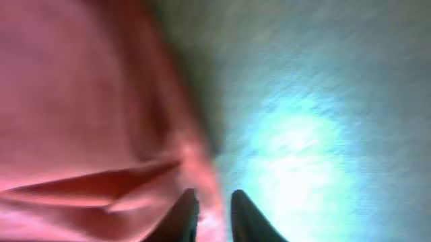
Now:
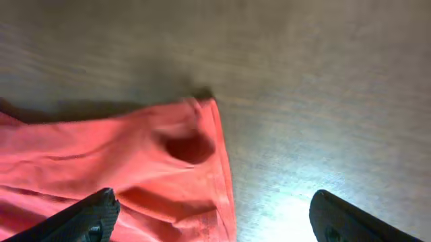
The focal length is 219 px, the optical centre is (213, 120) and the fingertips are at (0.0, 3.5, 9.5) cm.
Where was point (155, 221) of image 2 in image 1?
[77, 211]
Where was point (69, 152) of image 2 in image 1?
out of view
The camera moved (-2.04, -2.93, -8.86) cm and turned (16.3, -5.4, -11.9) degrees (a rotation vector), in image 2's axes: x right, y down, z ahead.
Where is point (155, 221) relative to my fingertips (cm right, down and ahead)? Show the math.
Same point in image 1: (77, 211)
Lens distortion: small
With the camera's turn undone = (77, 211) rotated by (-16.3, 5.4, 11.9) degrees = (62, 253)
Disparity in x = 62 - 155 = -93 px
Pixels from centre = 62 - 213 = -151 px
Depth = (focal length * move right - pixels from centre * move ahead) / disparity = (219 * (-2.04) - (-151) * (-8.86)) / (-93) = (-446.76 - 1337.86) / (-93) = -1784.62 / (-93) = 19.2 cm
Right of the camera = (x - centre x) * depth / focal length = (155 - 213) * 19.2 / 219 = -5.1 cm
Down from the camera = (y - centre y) * depth / focal length = (221 - 120) * 19.2 / 219 = 8.9 cm
From the fingertips = (right, down, depth) - fingertips = (-5.1, 8.9, 19.2) - (0.0, 3.5, 9.5) = (-5.1, 5.4, 9.7) cm
Between the fingers? no
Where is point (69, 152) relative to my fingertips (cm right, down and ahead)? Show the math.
Same point in image 1: out of view, so can't triangulate
Depth: about 18.5 cm
Right of the camera = (x - centre x) * depth / focal length = (69 - 213) * 18.5 / 219 = -12.2 cm
Down from the camera = (y - centre y) * depth / focal length = (152 - 120) * 18.5 / 219 = 2.7 cm
From the fingertips = (right, down, depth) - fingertips = (-12.2, 2.7, 18.5) - (0.0, 3.5, 9.5) = (-12.2, -0.8, 9.0) cm
Between the fingers? no
